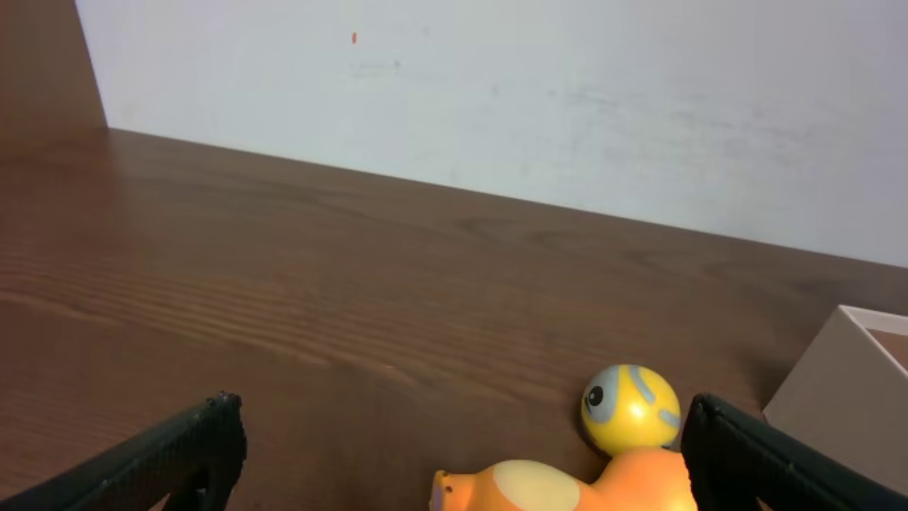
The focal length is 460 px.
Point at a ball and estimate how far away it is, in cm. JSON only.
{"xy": [629, 403], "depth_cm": 26.4}
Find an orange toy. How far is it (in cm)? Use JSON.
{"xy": [644, 483], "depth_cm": 21.3}
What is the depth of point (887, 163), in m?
0.532
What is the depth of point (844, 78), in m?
0.494
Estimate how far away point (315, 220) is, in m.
0.504
